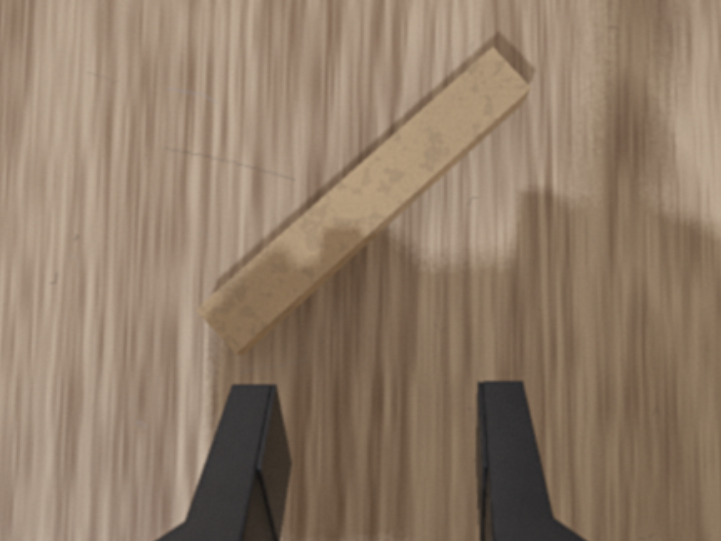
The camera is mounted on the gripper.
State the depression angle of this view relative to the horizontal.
Roughly 82 deg.

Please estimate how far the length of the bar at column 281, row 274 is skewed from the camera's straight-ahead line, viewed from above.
Roughly 49 deg.

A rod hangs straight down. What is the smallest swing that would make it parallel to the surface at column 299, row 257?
Roughly 90 deg.

